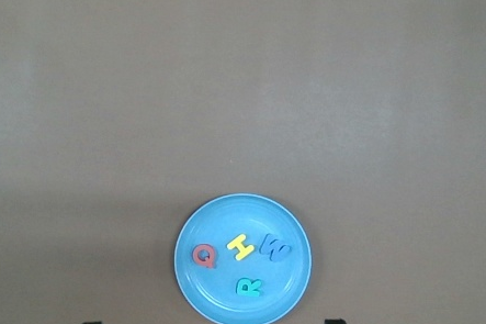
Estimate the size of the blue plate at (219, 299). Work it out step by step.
Physical size ≈ 20.0 cm
Edges: (194, 212), (291, 309)
Apparent size = √((291 - 194)² + (309 - 212)²) = 137 px
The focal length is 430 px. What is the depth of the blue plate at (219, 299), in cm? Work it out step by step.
Distance from the camera = focal length · physical size / apparent size = 430 · 20.0 / 137 = 62.8 cm
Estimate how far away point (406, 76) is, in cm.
61.6
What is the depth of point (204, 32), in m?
0.62
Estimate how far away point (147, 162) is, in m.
0.63
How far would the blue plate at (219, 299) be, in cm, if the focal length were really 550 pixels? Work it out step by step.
Distance from the camera = focal length · physical size / apparent size = 550 · 20.0 / 137 = 80.3 cm
